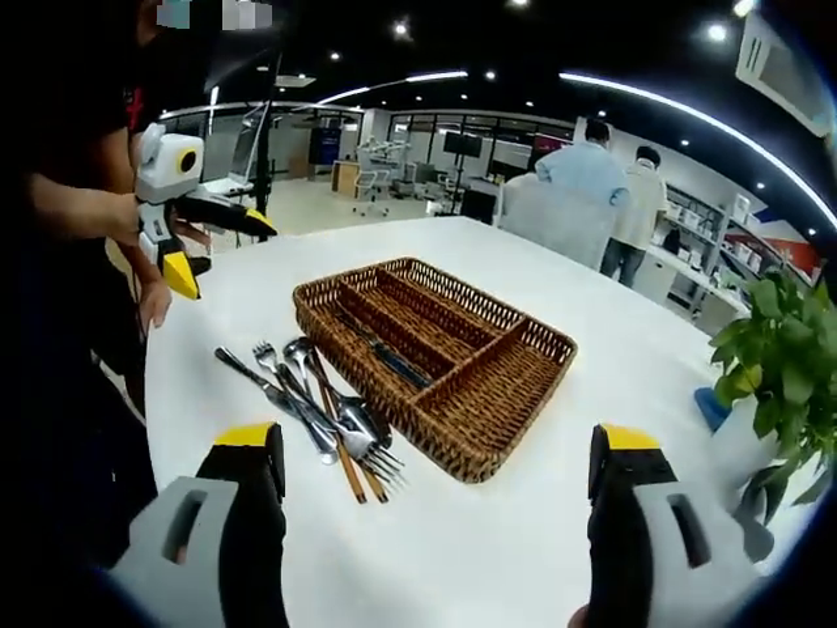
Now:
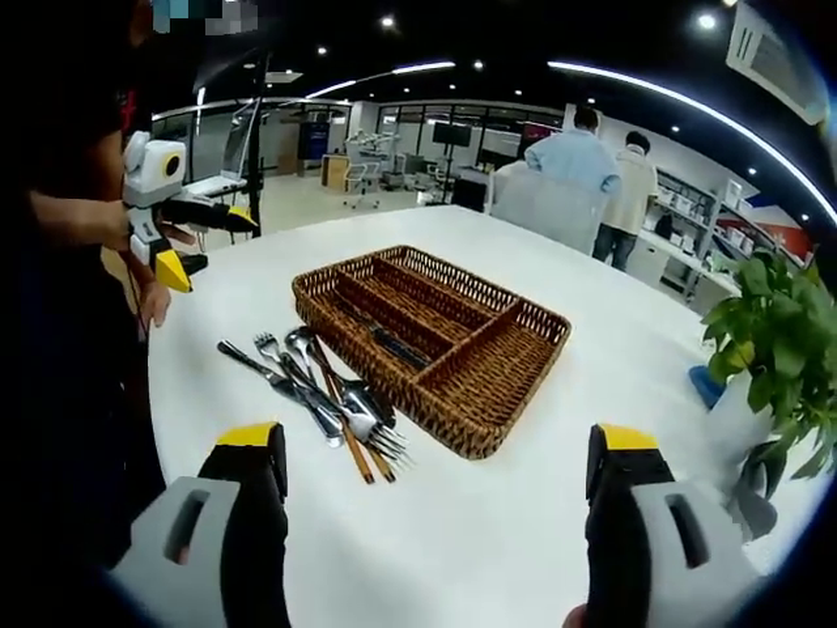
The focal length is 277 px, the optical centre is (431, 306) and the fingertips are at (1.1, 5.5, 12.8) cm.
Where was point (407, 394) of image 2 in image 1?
[404, 414]
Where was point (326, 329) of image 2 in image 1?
[325, 341]
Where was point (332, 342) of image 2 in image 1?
[331, 355]
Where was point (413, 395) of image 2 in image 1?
[411, 415]
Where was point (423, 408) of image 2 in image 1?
[420, 430]
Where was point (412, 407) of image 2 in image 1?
[409, 427]
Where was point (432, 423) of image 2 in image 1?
[429, 444]
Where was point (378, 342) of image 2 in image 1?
[378, 357]
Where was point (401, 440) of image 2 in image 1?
[396, 461]
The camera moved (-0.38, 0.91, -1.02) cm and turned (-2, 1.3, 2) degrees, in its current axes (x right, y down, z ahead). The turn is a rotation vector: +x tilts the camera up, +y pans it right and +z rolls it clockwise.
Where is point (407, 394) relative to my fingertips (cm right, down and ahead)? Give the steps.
Match in image 1: (404, 414)
Lens distortion: too large to triangulate
Depth ≈ 26.4 cm
Right of the camera ≈ -2.4 cm
Down from the camera ≈ 8.7 cm
From the fingertips = (right, down, depth) − fingertips = (-2.4, 8.7, 26.4) − (1.1, 5.5, 12.8) = (-3.5, 3.2, 13.6) cm
Is that point where the fingertips would close? no
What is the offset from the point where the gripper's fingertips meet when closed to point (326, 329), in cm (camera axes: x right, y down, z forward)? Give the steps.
Match in image 1: (325, 341)
Lens distortion: small
With the camera's turn undone = (325, 341) rotated by (2, -1.3, -2) degrees = (319, 335)
Disparity in x = 319 − 326 = -7 px, too small to triangulate
Depth ≈ 33.6 cm
Right of the camera ≈ -13.6 cm
Down from the camera ≈ 2.9 cm
From the fingertips = (right, down, depth) − fingertips = (-13.6, 2.9, 33.6) − (1.1, 5.5, 12.8) = (-14.7, -2.6, 20.8) cm
Is that point where the fingertips would close? no
